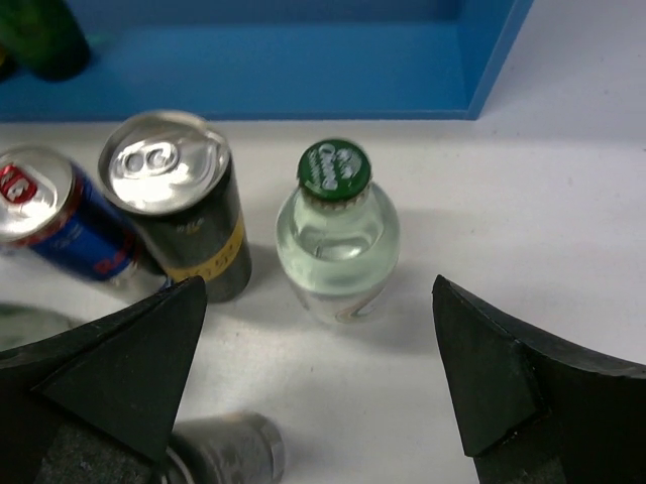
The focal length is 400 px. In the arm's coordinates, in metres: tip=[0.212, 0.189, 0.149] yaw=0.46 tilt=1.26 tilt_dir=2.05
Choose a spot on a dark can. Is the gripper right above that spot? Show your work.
Dark can: at (167, 173)
Going straight down, the gripper lands at: (336, 341)
Gap right in the picture ~ -0.066 m
Gap up in the picture ~ 0.052 m
Picture right, in the arm's axes = (cos(yaw), sin(yaw)) = (cos(0.46), sin(0.46)) = (0.896, 0.444)
Picture up, in the arm's axes = (-sin(yaw), cos(yaw)) = (-0.444, 0.896)
Move = gap right * picture right + gap up * picture up = -0.066 * (0.896, 0.444) + 0.052 * (-0.444, 0.896) = (-0.082, 0.017) m
Goal = tip + move = (0.212, 0.189) + (-0.082, 0.017) = (0.130, 0.206) m
Distance to move = sqrt((-0.082)**2 + 0.017**2) = 0.084 m
Lined up (within 0.02 m)? 0.084 >= 0.02, so no
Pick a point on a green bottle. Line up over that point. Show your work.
Green bottle: at (41, 34)
Going straight down, the gripper lands at: (336, 341)
Gap right in the picture ~ -0.245 m
Gap up in the picture ~ 0.243 m
Picture right, in the arm's axes = (cos(yaw), sin(yaw)) = (cos(0.46), sin(0.46)) = (0.896, 0.444)
Picture up, in the arm's axes = (-sin(yaw), cos(yaw)) = (-0.444, 0.896)
Move = gap right * picture right + gap up * picture up = -0.245 * (0.896, 0.444) + 0.243 * (-0.444, 0.896) = (-0.327, 0.109) m
Goal = tip + move = (0.212, 0.189) + (-0.327, 0.109) = (-0.115, 0.298) m
Distance to move = sqrt((-0.327)**2 + 0.109**2) = 0.345 m
Lined up before moving (within 0.02 m)? 0.345 >= 0.02, so no
